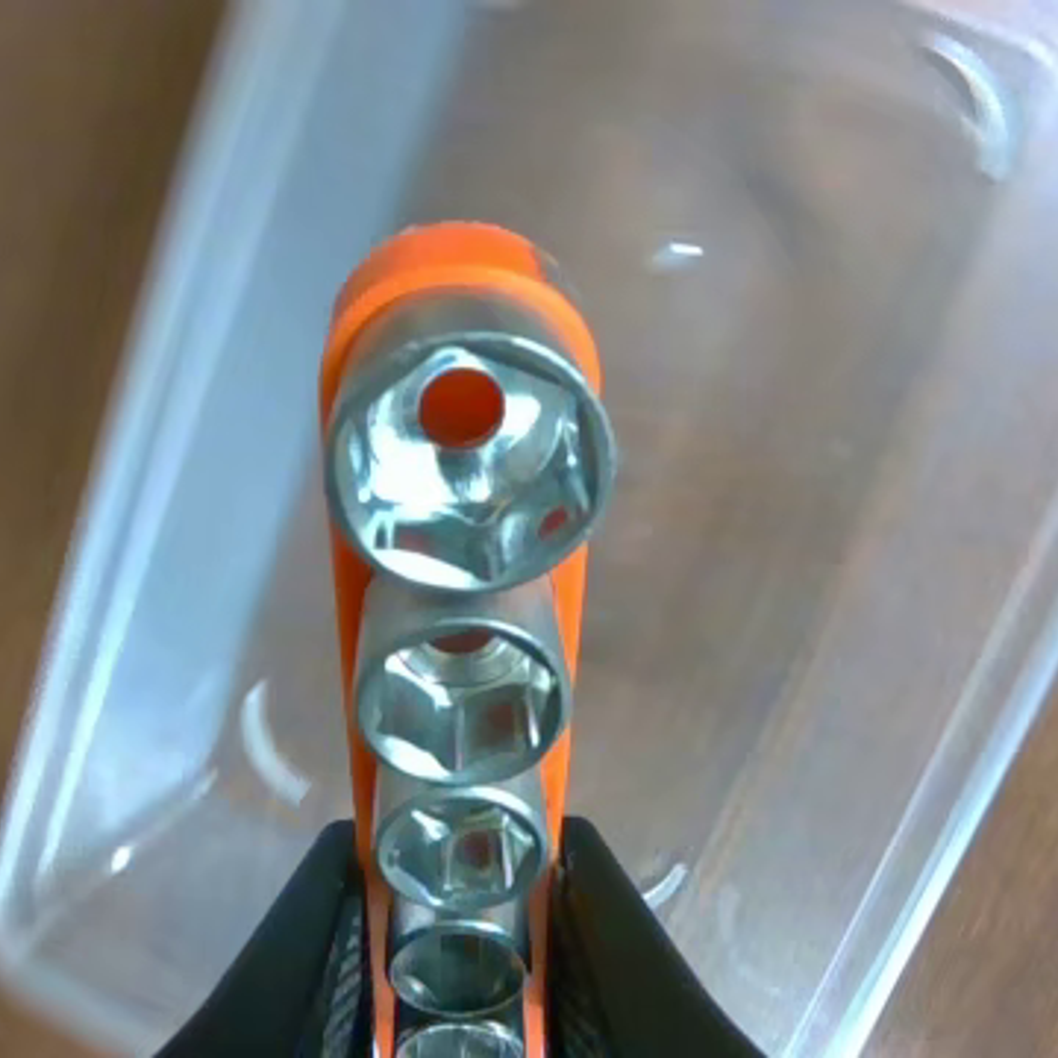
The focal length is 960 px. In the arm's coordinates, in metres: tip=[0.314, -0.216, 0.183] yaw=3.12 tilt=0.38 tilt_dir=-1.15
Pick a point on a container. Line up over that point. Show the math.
Container: pixel (906, 216)
Going straight down, the gripper lands at: (461, 870)
Offset right in the picture: about 0.087 m
Offset up in the picture: about 0.102 m
Picture right, in the arm's axes = (cos(yaw), sin(yaw)) = (cos(3.12), sin(3.12)) = (-1.000, 0.022)
Picture up, in the arm's axes = (-sin(yaw), cos(yaw)) = (-0.022, -1.000)
Move = offset right * picture right + offset up * picture up = 0.087 * (-1.000, 0.022) + 0.102 * (-0.022, -1.000) = (-0.089, -0.100) m
New position = tip + move = (0.314, -0.216) + (-0.089, -0.100) = (0.225, -0.316) m
Length of the move = sqrt((-0.089)^2 + (-0.100)^2) = 0.134 m
Already lined up (within 0.02 m)? 0.134 >= 0.02, so no
